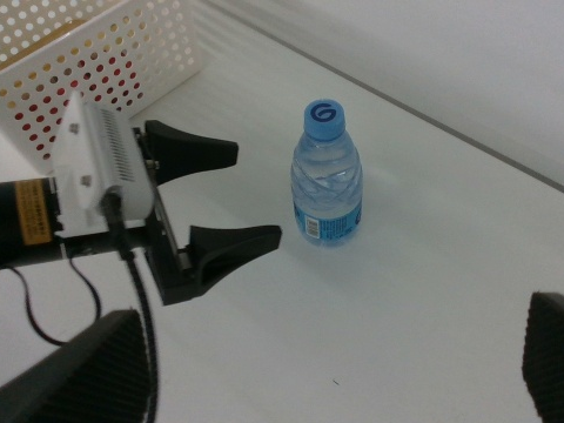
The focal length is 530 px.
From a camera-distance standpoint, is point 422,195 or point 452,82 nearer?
point 422,195

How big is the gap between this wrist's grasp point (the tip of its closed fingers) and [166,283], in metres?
0.22

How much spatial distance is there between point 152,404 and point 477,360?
27.6 centimetres

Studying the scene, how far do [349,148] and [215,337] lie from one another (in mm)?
203

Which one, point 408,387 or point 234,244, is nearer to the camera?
point 234,244

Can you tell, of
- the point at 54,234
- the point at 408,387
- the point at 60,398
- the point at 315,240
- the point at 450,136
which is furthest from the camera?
the point at 450,136

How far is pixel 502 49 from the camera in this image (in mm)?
528

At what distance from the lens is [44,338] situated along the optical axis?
1.592 feet

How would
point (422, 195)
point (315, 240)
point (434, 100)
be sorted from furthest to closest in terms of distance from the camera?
point (434, 100) → point (422, 195) → point (315, 240)

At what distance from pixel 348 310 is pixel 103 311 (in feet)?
0.73

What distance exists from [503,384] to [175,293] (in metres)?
0.29

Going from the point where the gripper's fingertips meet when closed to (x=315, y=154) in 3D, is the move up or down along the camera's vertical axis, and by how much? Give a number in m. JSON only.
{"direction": "up", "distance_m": 0.080}

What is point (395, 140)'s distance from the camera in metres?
0.60

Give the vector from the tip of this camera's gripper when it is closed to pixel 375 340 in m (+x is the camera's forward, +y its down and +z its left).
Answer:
(0.348, 0.081, -0.070)

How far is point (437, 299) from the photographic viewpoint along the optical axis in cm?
48.8

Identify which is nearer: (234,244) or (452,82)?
(234,244)

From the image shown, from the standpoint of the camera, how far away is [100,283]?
20.12 inches

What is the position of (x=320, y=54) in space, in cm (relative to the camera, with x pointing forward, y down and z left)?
(72.6, -21.4, -5.2)

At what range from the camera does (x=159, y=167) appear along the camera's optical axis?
0.41 metres

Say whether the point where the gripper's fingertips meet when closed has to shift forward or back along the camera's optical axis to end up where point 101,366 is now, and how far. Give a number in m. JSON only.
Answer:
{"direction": "back", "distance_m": 0.018}

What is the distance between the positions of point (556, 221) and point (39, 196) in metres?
0.47

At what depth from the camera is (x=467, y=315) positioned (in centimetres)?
47.8

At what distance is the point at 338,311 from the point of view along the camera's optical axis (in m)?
0.48

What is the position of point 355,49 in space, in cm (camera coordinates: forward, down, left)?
(67.7, -20.7, -9.4)

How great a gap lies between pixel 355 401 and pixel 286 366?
0.213ft

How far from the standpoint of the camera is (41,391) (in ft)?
0.28

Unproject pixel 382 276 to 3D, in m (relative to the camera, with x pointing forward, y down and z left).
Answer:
(0.502, 0.062, -0.096)
